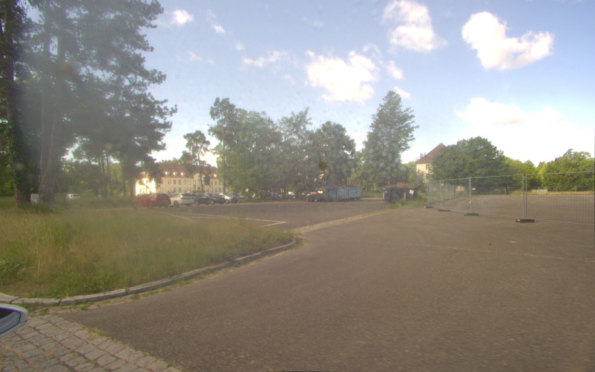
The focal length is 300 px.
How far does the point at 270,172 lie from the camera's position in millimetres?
34857

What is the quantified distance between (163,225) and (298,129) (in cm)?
2863

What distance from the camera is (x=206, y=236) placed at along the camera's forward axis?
26.3 feet

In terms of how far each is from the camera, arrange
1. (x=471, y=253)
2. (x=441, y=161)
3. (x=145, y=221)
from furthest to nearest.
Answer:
(x=441, y=161)
(x=145, y=221)
(x=471, y=253)

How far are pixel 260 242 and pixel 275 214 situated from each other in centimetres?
999

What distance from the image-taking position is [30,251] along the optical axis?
6149 millimetres

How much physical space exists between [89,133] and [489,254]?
27.4 meters

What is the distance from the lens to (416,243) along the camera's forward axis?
8.52 meters

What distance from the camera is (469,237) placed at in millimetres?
9419

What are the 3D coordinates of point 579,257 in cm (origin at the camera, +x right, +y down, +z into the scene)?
(627, 140, 678)

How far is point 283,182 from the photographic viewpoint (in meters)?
36.4

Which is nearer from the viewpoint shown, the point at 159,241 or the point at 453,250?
the point at 159,241

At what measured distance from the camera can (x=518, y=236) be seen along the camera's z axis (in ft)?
31.1

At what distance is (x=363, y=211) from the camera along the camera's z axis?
21663mm

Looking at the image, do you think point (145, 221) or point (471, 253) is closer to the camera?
point (471, 253)

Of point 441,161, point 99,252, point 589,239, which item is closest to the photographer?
point 99,252

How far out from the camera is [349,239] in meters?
9.41

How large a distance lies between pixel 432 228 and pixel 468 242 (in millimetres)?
3056

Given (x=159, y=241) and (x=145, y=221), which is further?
(x=145, y=221)

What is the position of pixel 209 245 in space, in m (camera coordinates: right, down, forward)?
(-2.11, 1.24, 7.29)

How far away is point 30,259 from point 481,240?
36.2ft

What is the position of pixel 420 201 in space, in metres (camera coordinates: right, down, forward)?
(12.80, 0.93, 31.89)

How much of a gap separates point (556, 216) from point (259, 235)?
52.4 feet
